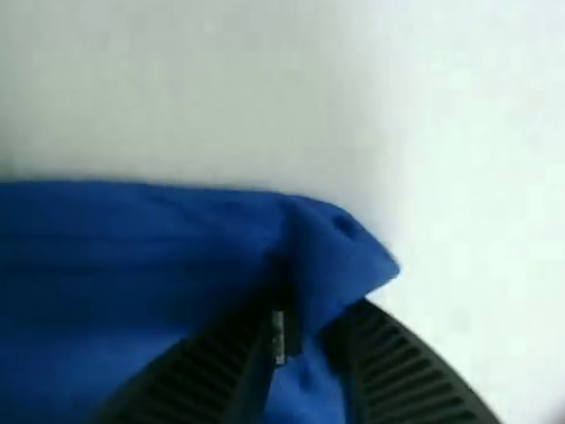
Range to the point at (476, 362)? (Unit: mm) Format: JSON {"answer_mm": 127}
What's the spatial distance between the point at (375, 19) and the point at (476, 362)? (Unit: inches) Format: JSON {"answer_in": 3.3}
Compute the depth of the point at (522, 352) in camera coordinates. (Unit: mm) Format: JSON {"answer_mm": 125}
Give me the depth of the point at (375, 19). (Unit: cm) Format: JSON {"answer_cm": 9.8}
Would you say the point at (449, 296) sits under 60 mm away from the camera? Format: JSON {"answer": false}
